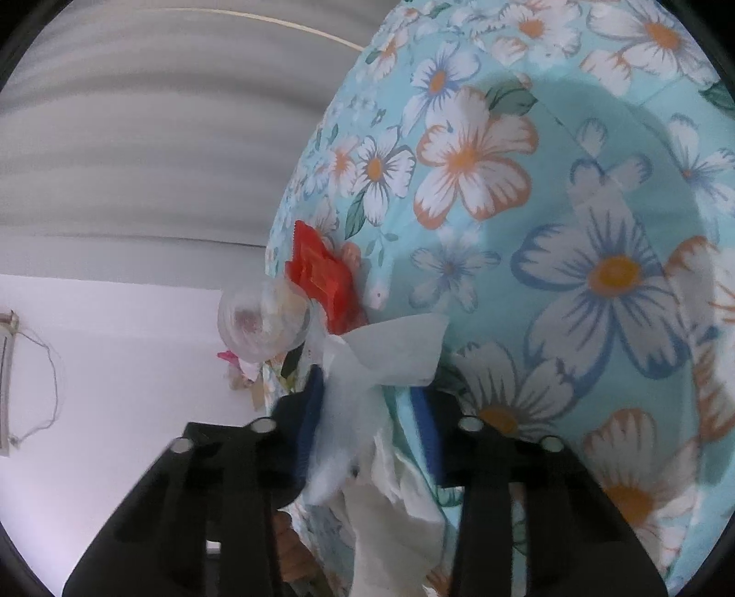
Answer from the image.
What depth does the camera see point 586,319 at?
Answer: By my estimate, point 586,319 is 2.5 inches from the camera.
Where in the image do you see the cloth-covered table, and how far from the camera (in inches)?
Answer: 574,184, 2.6 inches
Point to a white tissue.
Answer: 391,349
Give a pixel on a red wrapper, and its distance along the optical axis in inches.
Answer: 322,276, 7.9 inches
